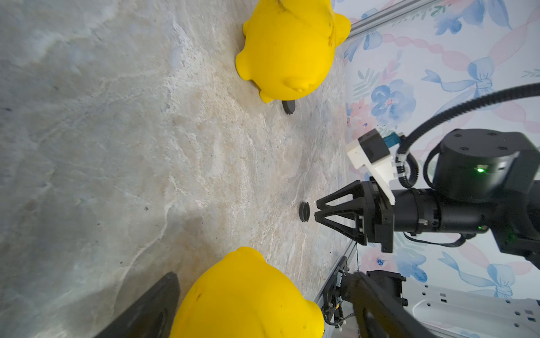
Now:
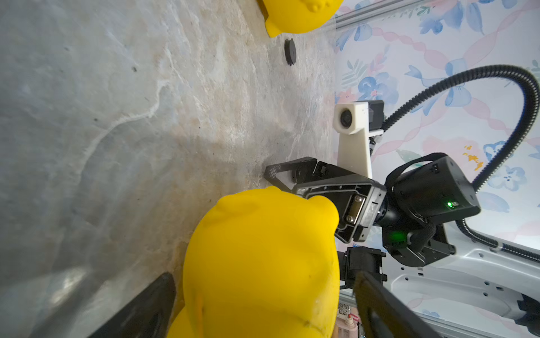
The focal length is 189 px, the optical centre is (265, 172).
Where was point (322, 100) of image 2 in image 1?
[331, 123]
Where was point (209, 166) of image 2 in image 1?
[214, 250]
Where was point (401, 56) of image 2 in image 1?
[416, 61]
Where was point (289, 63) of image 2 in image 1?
[289, 113]
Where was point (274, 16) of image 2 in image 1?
[266, 91]
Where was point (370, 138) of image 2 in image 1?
moved
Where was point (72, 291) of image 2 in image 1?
out of view
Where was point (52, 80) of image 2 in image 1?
[91, 251]
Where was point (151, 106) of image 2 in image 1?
[161, 228]
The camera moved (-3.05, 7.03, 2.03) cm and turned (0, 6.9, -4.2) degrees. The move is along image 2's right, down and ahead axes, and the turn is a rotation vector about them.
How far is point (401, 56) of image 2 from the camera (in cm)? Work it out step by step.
In image 1: (416, 61)
Lens distortion: small, but non-square pixels can throw off triangulation
Estimated depth: about 65.0 cm
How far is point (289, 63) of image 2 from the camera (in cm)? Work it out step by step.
In image 1: (289, 113)
Lens distortion: small, but non-square pixels can throw off triangulation
Estimated depth: about 29.9 cm
